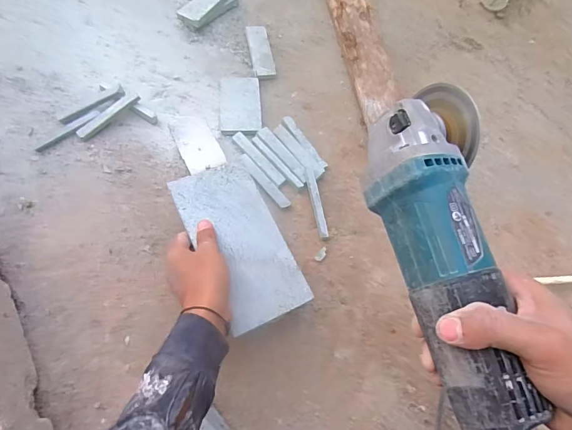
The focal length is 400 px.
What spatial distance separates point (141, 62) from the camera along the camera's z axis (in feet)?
2.06

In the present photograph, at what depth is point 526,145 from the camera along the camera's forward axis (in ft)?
1.98

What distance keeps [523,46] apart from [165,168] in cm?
63.2

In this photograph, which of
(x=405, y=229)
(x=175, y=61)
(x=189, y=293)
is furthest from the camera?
(x=175, y=61)

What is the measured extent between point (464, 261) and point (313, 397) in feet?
0.92

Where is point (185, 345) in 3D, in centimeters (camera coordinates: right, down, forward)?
(-8.5, 11.0, 33.7)

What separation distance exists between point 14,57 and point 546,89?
0.84m

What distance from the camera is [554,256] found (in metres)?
0.54

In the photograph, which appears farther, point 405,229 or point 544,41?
point 544,41

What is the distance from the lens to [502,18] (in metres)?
0.71

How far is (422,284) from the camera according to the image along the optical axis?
27.3 centimetres

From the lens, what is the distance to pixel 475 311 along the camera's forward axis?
0.785ft

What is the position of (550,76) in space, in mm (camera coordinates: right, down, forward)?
(434, -228, 656)

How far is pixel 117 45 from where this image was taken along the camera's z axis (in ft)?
2.11

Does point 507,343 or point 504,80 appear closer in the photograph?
point 507,343

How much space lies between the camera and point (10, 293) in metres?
0.48

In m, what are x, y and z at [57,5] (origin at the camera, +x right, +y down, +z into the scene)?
(-0.380, -0.349, 0.666)

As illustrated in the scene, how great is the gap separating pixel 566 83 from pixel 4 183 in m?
0.86

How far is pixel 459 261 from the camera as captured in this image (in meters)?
0.26

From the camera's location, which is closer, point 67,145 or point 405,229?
point 405,229

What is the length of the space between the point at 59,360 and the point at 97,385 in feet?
0.17

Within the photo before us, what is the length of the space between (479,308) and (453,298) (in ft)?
0.06

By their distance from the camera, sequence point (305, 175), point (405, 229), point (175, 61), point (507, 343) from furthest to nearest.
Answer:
point (175, 61), point (305, 175), point (405, 229), point (507, 343)
